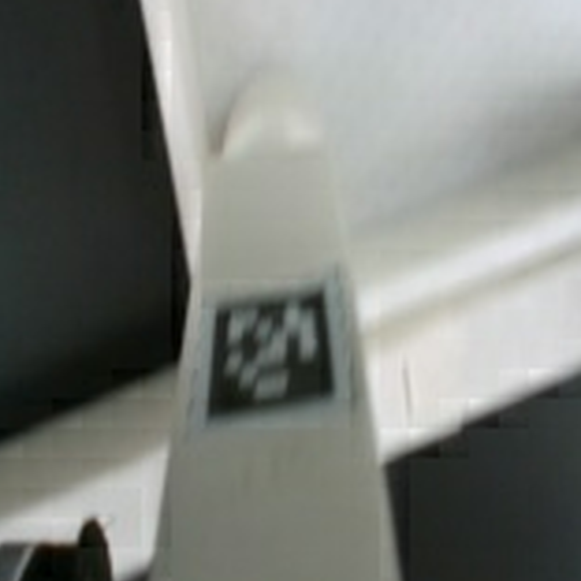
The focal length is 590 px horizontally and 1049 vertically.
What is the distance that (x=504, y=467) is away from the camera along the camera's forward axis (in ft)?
0.723

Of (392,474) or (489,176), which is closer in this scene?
(489,176)

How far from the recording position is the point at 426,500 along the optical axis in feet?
0.729

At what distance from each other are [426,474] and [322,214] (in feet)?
0.368

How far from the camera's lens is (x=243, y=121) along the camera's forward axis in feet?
0.604

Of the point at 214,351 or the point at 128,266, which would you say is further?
the point at 128,266

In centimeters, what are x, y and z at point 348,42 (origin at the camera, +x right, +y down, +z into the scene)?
(1.8, -4.3, 18.2)

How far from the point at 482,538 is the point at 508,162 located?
3.39 inches

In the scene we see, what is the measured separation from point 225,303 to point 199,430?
22 millimetres

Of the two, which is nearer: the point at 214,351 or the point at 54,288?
the point at 214,351

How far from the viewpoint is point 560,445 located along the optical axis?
219 mm

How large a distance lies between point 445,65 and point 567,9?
0.130ft

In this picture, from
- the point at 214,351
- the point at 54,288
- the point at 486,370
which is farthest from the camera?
the point at 54,288

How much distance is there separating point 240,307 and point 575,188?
0.120m

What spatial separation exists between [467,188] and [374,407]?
5.4cm

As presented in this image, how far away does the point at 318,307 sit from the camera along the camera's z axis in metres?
0.109

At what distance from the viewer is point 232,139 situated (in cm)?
18.5

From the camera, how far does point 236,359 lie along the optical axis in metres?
0.104

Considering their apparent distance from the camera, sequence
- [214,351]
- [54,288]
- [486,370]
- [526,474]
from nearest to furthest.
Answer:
1. [214,351]
2. [486,370]
3. [54,288]
4. [526,474]

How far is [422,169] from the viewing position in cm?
19.2

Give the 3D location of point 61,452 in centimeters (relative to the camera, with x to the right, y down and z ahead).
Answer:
(-7.4, 3.0, 19.7)

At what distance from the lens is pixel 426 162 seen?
0.191m

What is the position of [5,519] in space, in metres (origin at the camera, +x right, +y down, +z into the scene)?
(-0.086, 0.039, 0.185)
